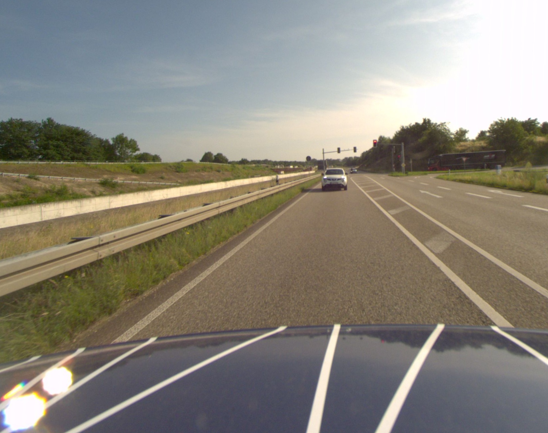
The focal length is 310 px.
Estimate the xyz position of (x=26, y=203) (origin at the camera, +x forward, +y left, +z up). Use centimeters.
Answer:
(4109, 2664, 198)

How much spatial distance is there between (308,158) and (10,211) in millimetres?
29982

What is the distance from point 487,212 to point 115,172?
3479 inches

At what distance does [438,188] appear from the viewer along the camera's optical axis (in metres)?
19.5

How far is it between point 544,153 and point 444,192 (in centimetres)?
7040

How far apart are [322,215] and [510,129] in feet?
259

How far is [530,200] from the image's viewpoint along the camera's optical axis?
11.4 metres

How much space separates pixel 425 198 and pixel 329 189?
755 centimetres

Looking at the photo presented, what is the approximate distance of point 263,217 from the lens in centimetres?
1037

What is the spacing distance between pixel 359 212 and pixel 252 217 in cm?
372

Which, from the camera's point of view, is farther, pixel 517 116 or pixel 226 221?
pixel 517 116

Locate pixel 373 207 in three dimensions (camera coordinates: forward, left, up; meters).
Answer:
(11.80, -4.05, 0.32)

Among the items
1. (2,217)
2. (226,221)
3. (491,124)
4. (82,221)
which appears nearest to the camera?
(226,221)

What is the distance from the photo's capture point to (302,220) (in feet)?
33.3

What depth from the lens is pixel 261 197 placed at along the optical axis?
12.6 metres

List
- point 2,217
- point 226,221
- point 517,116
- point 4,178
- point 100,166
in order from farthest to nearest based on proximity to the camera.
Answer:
1. point 100,166
2. point 517,116
3. point 4,178
4. point 2,217
5. point 226,221

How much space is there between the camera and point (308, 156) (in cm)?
3504

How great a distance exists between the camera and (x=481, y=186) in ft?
64.8

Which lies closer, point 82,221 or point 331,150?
point 82,221

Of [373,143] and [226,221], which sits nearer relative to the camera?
[226,221]

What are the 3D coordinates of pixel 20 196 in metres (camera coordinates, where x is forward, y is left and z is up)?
(50.17, 33.33, 3.25)

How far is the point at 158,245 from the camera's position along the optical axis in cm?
591

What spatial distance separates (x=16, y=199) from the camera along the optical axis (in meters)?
49.5
